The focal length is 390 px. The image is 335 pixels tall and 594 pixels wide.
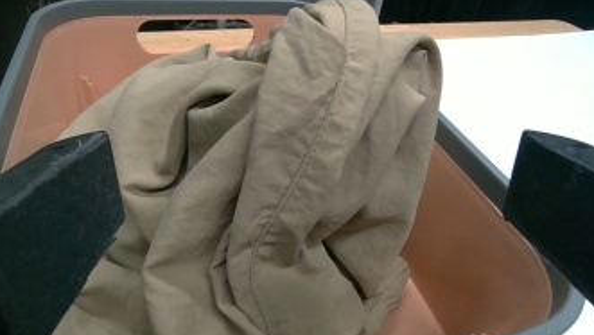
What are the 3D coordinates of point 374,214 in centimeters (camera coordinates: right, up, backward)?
(2.9, -1.8, -14.7)

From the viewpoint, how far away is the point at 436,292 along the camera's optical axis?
20.2 centimetres

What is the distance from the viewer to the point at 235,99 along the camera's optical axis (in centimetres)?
11.3

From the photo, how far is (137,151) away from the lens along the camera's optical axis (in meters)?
0.142

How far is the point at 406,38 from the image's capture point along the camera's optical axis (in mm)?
120

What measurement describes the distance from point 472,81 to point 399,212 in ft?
1.133

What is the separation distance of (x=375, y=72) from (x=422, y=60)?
27 mm

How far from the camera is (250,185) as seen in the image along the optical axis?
0.106 metres

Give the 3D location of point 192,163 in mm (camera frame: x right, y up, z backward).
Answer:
(-36, 1, -135)

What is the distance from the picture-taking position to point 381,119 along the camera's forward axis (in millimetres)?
119

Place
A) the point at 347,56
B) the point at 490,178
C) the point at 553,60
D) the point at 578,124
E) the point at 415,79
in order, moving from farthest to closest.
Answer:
the point at 553,60 → the point at 578,124 → the point at 490,178 → the point at 415,79 → the point at 347,56

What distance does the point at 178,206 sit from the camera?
110 millimetres

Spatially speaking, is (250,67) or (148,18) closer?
(250,67)

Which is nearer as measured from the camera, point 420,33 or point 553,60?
point 420,33

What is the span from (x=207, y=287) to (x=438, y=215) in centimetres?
12.5

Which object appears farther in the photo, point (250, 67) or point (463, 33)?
point (463, 33)

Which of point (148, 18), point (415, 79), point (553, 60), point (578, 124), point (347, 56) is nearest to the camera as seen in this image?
point (347, 56)

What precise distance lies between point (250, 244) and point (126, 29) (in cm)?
20.9

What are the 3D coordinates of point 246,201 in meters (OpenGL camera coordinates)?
(-0.014, -0.009, -0.107)

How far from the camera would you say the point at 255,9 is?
0.288 meters

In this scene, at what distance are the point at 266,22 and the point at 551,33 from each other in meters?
0.566

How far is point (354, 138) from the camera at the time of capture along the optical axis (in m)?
0.108

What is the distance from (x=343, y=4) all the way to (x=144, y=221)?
0.098 metres
